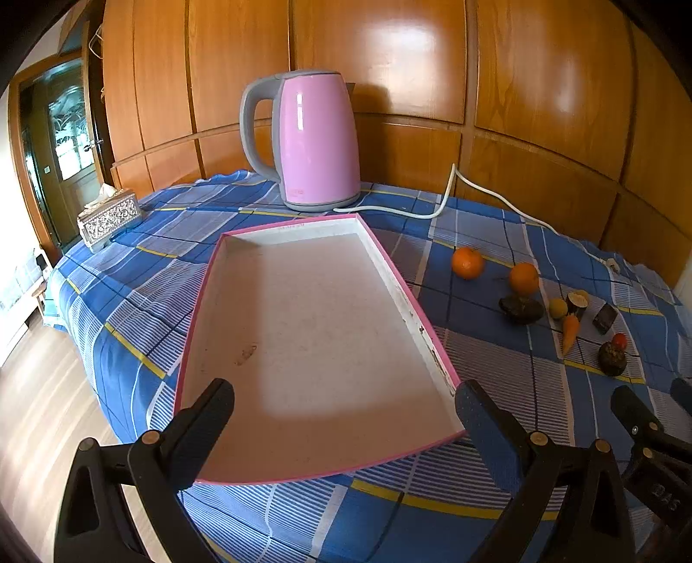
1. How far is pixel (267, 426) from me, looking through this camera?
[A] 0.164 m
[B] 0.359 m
A
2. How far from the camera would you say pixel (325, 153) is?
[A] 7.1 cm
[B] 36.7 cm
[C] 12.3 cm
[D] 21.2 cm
B
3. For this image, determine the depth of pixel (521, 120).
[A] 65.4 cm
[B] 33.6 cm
B
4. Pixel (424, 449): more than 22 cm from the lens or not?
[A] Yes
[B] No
B
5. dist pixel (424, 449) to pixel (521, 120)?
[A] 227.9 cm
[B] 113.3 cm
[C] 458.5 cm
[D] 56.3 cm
D
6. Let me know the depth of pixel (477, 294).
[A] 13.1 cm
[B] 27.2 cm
B
